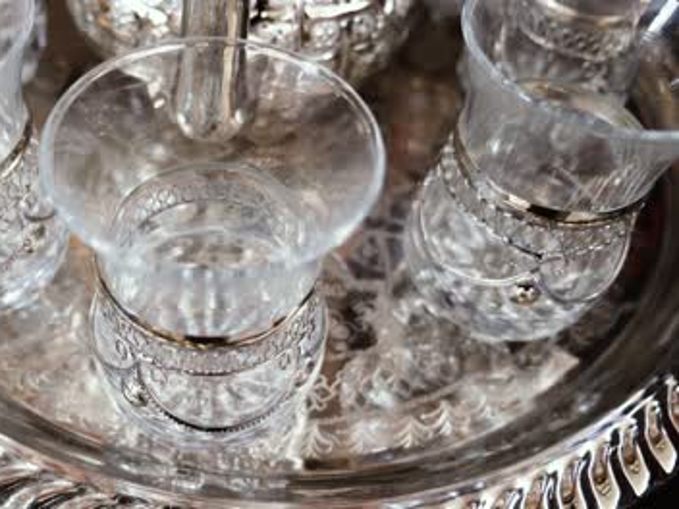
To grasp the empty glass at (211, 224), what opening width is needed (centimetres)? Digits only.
6.5
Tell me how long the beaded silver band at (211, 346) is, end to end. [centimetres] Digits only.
4.8
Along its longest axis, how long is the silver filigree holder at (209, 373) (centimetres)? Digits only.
4.8
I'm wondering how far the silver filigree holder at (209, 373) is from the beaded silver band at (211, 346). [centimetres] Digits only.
0.9
